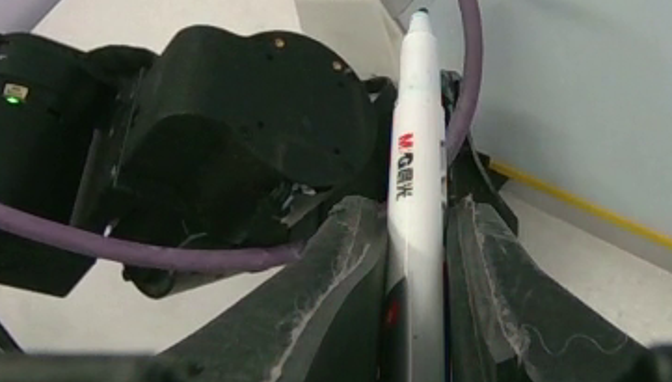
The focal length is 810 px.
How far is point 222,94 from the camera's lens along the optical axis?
25.5cm

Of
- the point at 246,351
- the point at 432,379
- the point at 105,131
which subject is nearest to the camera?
the point at 246,351

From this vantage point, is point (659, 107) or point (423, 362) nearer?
point (423, 362)

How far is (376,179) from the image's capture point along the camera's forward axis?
0.277 meters

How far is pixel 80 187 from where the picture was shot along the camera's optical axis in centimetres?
29.3

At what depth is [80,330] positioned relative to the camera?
573 millimetres

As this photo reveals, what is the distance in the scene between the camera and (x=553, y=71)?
394 millimetres

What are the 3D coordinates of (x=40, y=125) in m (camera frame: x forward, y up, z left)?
(0.283, 0.022, 0.098)

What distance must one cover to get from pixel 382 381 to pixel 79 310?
19.98 inches

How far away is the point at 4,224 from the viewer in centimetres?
26.4

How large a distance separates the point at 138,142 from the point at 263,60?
47mm

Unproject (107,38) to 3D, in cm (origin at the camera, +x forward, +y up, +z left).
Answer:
(72.5, 13.5, 19.8)

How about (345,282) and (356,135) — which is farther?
(356,135)

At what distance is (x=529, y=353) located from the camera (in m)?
0.076

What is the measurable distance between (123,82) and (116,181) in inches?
1.91

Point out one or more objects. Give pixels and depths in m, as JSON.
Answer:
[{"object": "white marker", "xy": [414, 144], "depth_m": 0.145}]

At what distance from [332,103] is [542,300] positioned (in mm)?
183

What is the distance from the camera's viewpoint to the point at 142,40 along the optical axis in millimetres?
699
